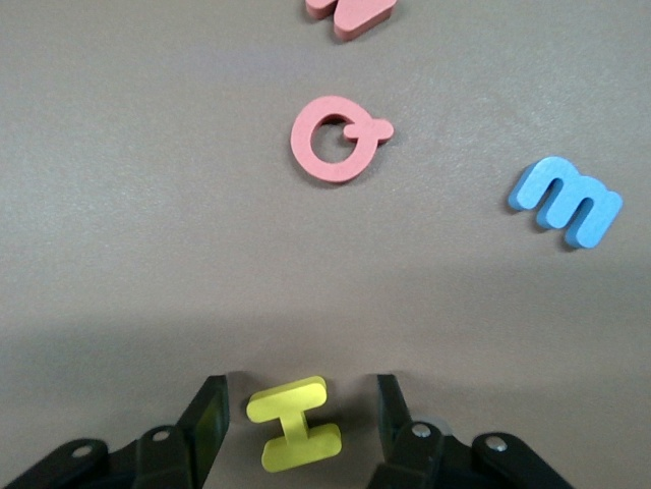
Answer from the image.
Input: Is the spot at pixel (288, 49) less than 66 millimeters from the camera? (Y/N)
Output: N
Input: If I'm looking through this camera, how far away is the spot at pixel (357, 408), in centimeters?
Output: ~16.0 centimeters
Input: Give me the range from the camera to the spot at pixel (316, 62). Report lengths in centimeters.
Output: ~15.8 centimeters
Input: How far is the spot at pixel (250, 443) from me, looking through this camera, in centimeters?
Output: ~16.1 centimeters
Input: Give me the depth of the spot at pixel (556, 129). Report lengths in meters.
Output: ~0.157 meters
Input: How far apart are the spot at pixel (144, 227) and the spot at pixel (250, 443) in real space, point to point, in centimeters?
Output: ~9.8 centimeters
